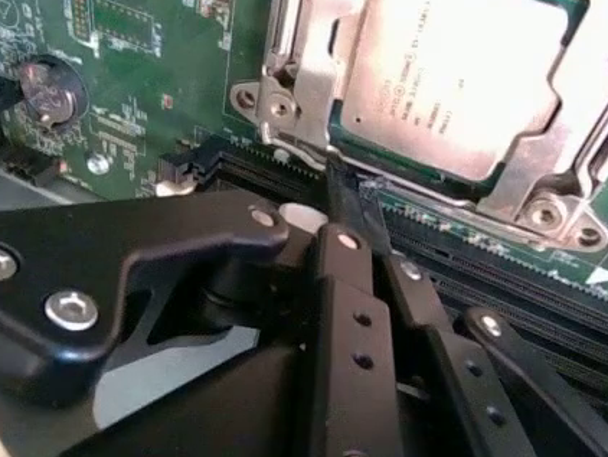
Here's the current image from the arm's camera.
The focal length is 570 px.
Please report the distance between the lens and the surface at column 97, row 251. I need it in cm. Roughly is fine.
8
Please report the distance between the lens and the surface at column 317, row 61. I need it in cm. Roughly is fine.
13
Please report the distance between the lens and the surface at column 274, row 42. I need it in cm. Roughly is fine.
14
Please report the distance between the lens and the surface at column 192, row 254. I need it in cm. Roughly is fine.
10
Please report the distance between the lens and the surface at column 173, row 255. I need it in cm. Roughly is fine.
9
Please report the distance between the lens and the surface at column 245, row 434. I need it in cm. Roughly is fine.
7
